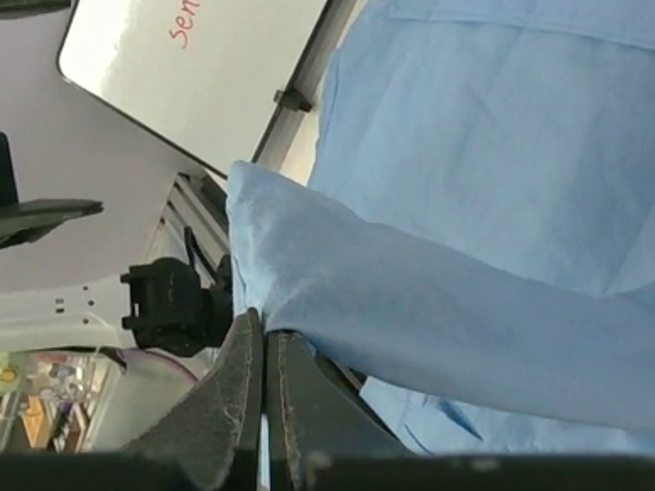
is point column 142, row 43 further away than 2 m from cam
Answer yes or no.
no
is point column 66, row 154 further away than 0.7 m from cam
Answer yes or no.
yes
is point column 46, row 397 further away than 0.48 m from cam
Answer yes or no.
yes
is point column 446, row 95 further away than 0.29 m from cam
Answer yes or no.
yes
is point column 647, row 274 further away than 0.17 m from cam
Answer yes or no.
yes
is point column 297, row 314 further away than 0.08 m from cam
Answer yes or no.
yes
